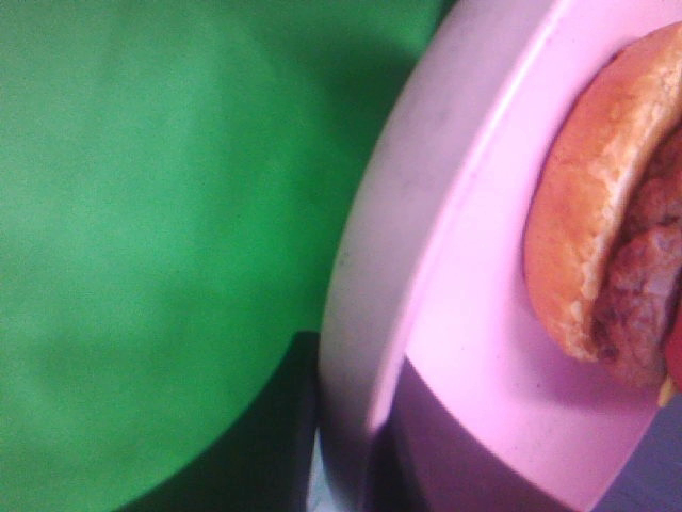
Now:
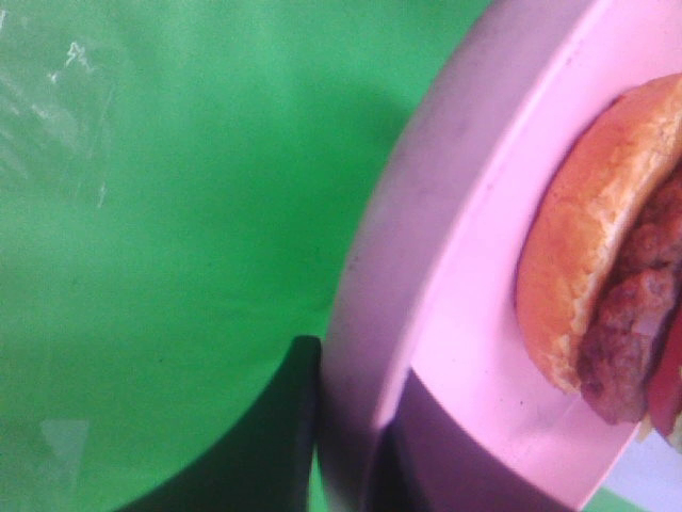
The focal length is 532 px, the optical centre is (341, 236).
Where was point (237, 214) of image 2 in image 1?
out of view
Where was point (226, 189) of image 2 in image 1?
out of view
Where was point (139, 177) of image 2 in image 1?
out of view
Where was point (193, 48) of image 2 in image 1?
out of view
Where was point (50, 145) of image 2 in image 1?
out of view
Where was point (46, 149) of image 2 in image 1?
out of view
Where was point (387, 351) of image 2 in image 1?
moved
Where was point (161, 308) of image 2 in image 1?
out of view
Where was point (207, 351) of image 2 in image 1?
out of view
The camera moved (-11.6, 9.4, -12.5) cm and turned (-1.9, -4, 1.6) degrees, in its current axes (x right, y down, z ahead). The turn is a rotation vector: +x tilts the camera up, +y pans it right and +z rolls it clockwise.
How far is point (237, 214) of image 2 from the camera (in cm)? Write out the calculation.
Match in image 1: out of view, so can't triangulate
Estimated depth ≈ 22.4 cm
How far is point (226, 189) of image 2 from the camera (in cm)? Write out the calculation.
Match in image 1: out of view, so can't triangulate
Estimated depth ≈ 21.8 cm
